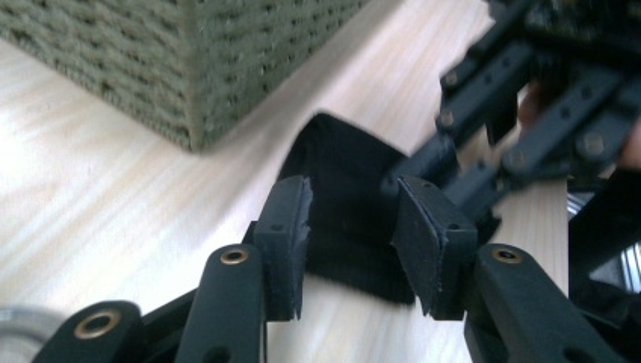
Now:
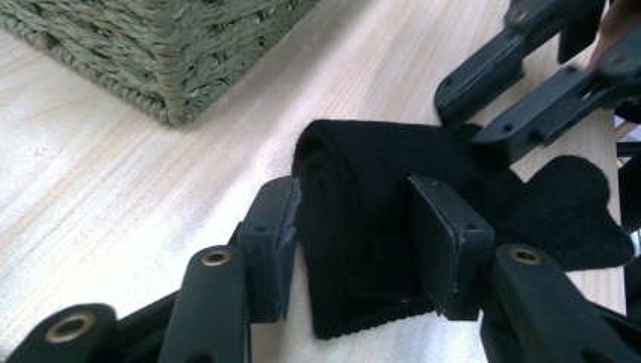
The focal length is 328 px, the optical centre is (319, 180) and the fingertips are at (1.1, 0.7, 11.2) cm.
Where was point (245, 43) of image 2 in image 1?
[252, 89]
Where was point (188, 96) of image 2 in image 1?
[207, 129]
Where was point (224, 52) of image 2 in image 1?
[235, 96]
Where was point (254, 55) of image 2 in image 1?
[258, 98]
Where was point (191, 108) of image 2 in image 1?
[208, 138]
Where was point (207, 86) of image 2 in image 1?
[221, 122]
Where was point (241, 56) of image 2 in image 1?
[248, 99]
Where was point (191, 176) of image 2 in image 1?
[206, 190]
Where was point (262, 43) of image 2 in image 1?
[265, 88]
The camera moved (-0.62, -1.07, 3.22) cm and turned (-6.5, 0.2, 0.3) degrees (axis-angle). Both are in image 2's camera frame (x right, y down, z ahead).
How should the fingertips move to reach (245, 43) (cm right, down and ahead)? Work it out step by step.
Same point in image 1: (252, 89)
Lens distortion: small
With the camera's turn undone = (252, 89) rotated by (6.5, -0.2, -0.3) degrees = (248, 48)
Disparity in y = 48 - 43 = 5 px, too small to triangulate
Estimated depth ≈ 13.5 cm
Right of the camera = (x - centre x) · depth / focal length = (245 - 319) · 13.5 / 328 = -3.0 cm
Down from the camera = (y - centre y) · depth / focal length = (43 - 180) · 13.5 / 328 = -5.6 cm
Offset = (right, down, depth) - fingertips = (-3.0, -5.6, 13.5) - (1.1, 0.7, 11.2) = (-4.1, -6.3, 2.3) cm
Between the fingers? no
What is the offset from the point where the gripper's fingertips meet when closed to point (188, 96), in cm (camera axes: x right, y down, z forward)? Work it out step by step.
Same point in image 1: (207, 129)
Lens distortion: small
With the camera's turn undone = (207, 129) rotated by (6.5, -0.2, -0.3) degrees = (203, 91)
Disparity in x = 203 - 188 = 15 px
Pixels from centre = 203 - 319 = -116 px
Depth = (focal length · move right - pixels from centre · move ahead) / disparity = (328 · (-0.62) - (-116) · 3.22) / 15 = (-203.36 - (-373.52)) / 15 = 170.16 / 15 = 11.3 cm
Right of the camera = (x - centre x) · depth / focal length = (188 - 319) · 11.3 / 328 = -4.5 cm
Down from the camera = (y - centre y) · depth / focal length = (96 - 180) · 11.3 / 328 = -2.9 cm
Offset = (right, down, depth) - fingertips = (-4.5, -2.9, 11.3) - (1.1, 0.7, 11.2) = (-5.6, -3.6, 0.1) cm
Between the fingers? no
